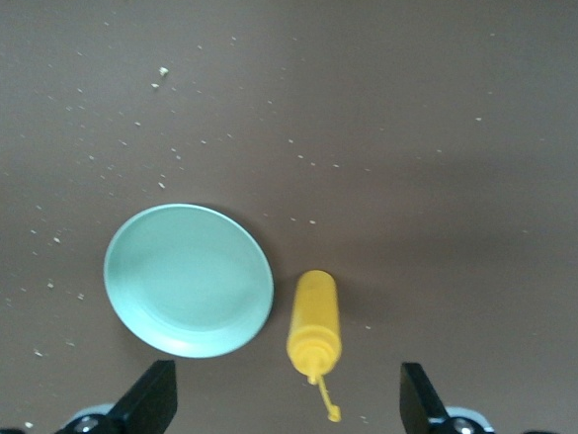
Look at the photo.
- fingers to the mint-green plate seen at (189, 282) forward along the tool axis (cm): 31
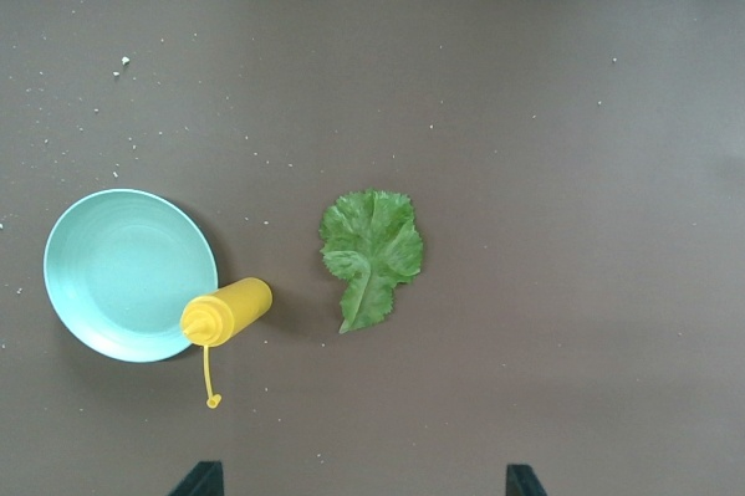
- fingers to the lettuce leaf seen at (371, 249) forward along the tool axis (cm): 39
